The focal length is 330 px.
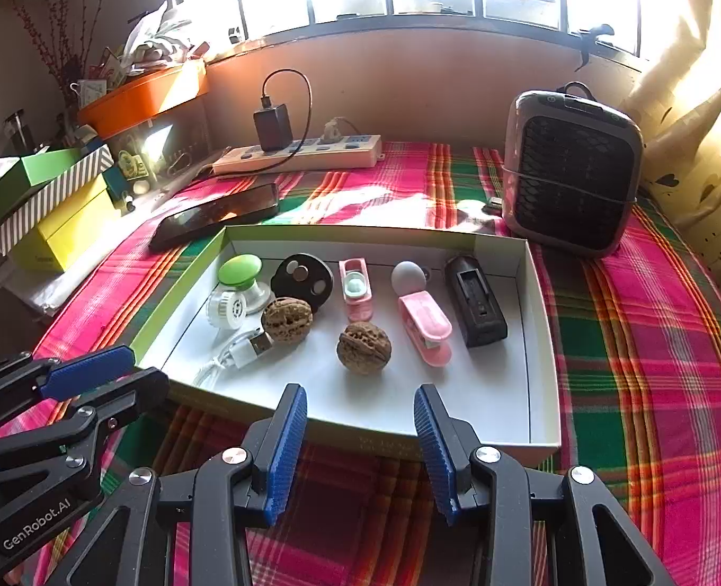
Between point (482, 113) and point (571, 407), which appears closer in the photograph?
point (571, 407)

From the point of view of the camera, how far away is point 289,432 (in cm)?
9.0

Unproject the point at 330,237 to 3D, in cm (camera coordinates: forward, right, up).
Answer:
(24.2, -2.2, 4.2)

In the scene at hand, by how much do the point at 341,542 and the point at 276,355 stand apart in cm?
11.8

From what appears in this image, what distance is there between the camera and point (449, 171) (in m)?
0.384

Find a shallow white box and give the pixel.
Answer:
(412, 406)

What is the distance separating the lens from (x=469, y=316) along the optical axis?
18.2 centimetres

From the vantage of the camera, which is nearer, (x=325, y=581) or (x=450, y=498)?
(x=450, y=498)

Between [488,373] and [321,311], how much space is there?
0.116 m

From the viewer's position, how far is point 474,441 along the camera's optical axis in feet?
0.270

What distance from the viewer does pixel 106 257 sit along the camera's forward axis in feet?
1.121

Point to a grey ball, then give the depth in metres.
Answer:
(408, 275), 0.206 metres

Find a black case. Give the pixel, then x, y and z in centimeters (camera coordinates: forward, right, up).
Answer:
(475, 300), at (18.7, 6.9, -0.4)

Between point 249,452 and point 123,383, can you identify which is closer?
point 249,452

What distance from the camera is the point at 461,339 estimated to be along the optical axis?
0.192 meters

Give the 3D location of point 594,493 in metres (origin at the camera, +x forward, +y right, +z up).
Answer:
(0.053, 0.058, -0.048)

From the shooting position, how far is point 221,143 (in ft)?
1.971

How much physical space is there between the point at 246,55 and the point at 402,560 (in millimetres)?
709

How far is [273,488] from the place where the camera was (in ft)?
0.224

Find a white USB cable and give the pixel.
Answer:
(238, 355)

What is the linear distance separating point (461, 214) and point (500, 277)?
93 mm
